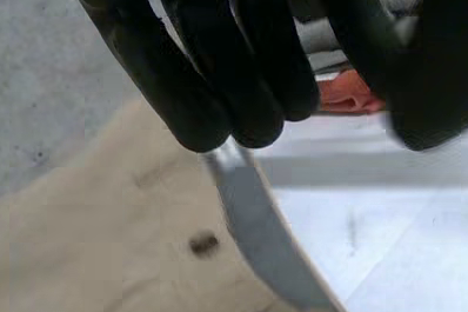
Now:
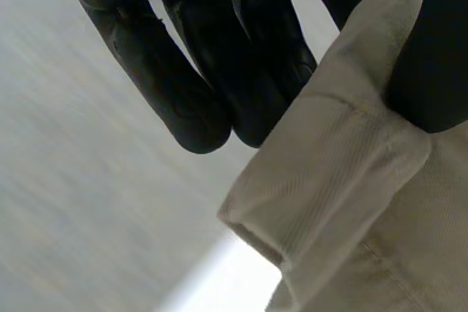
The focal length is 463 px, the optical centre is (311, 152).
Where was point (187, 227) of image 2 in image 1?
out of view
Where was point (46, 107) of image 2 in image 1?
out of view
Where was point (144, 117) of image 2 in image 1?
out of view
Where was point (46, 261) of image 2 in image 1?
out of view
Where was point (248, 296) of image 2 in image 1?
out of view
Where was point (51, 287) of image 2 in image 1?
out of view
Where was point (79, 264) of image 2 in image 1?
out of view
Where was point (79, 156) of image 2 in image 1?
out of view
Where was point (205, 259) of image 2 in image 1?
out of view
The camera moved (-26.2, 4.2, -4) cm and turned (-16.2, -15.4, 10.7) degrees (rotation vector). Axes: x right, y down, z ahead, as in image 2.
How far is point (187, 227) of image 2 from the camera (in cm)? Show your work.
In image 1: out of view, so can't triangulate
Depth by eye ~ 63.3 cm
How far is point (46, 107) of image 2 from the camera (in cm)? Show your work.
In image 1: out of view, so can't triangulate
Depth by eye ~ 53.0 cm
